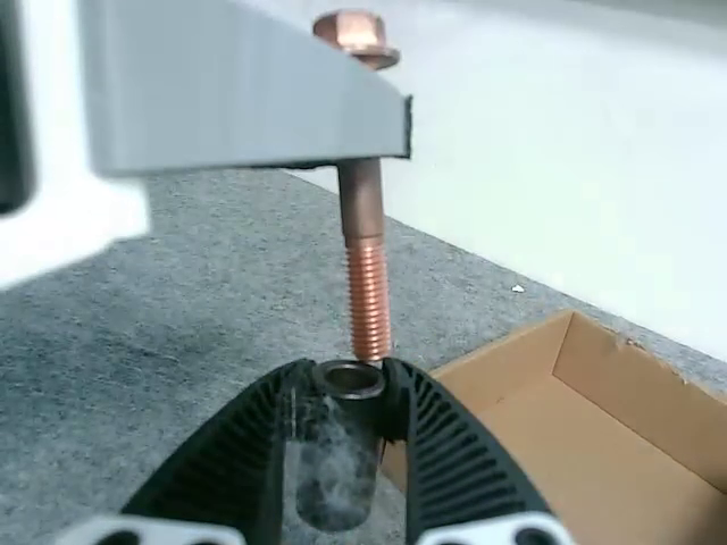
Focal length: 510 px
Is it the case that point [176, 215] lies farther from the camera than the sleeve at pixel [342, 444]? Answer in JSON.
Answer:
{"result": true}
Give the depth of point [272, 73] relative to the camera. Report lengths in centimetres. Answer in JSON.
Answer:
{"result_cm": 6.8}
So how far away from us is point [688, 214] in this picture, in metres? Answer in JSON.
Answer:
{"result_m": 0.388}
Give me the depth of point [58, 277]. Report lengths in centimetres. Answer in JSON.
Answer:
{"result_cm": 34.7}
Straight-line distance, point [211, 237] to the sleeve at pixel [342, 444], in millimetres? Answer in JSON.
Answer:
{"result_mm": 358}
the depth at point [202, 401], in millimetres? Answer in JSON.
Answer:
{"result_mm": 272}
